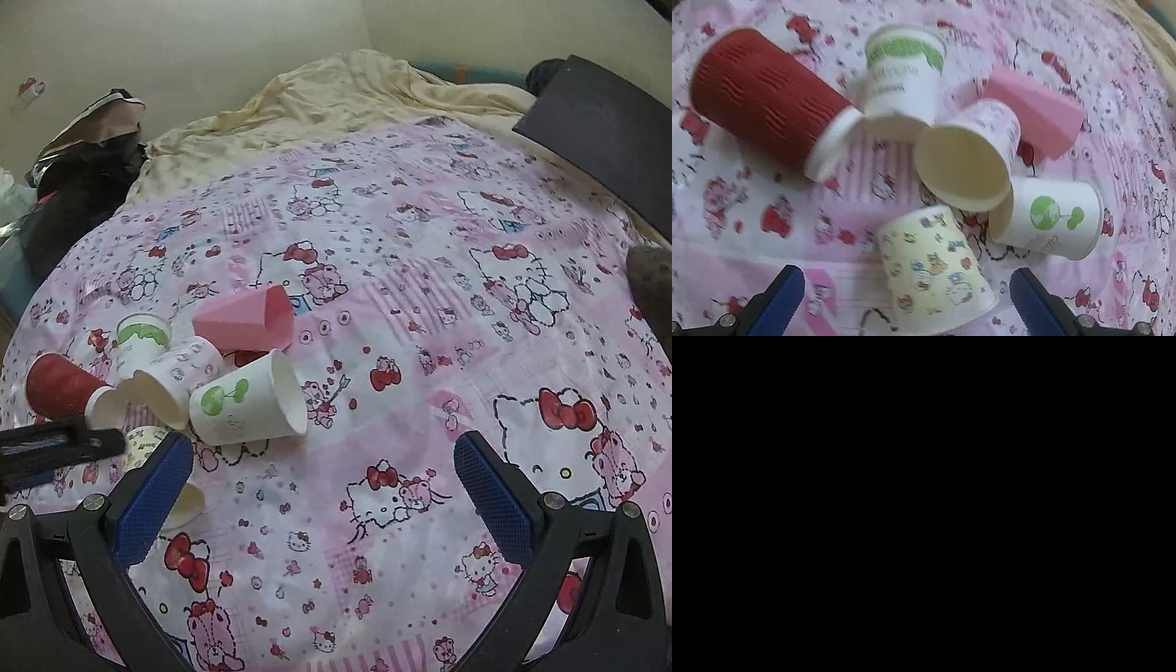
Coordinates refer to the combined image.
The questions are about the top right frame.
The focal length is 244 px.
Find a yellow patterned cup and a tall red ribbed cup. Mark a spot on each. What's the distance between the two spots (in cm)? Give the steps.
Yellow patterned cup: pixel (935, 275), depth: about 12.6 cm
Tall red ribbed cup: pixel (763, 98), depth: about 12.2 cm
Offset across the image: about 14.7 cm
Depth offset = 12.6 - 12.2 = 0.4 cm
Total distance = sqrt(offset across the image^2 + depth offset^2) = sqrt(14.7^2 + 0.4^2) = 14.7 cm
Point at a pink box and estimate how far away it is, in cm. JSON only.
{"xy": [1033, 116], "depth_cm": 17.9}
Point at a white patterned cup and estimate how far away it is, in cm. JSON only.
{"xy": [968, 157], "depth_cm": 14.5}
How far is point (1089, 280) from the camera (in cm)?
19.7
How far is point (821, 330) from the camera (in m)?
0.159
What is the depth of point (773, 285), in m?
0.087
